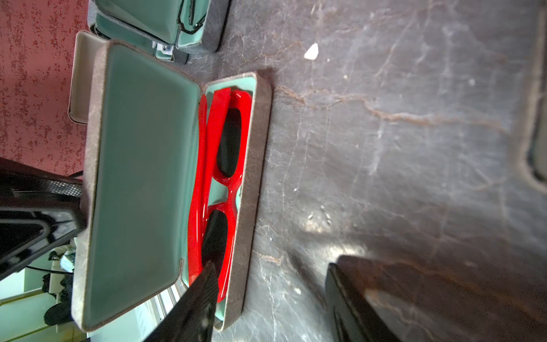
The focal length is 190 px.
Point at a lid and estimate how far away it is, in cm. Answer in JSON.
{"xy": [143, 115], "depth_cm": 12.7}
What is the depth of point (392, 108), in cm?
8.4
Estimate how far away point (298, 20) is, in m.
0.120
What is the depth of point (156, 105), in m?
0.134
